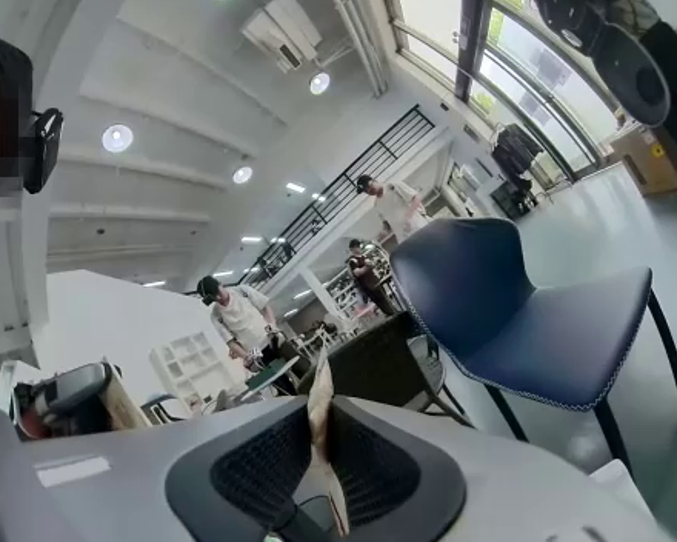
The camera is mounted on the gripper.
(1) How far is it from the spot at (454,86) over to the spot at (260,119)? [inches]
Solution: approximately 181.8 inches
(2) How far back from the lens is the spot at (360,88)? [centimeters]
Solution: approximately 551.3 centimeters
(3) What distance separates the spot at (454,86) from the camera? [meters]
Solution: approximately 3.652 meters
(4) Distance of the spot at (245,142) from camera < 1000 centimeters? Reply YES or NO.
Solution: YES
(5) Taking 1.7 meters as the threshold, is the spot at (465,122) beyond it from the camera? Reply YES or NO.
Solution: YES
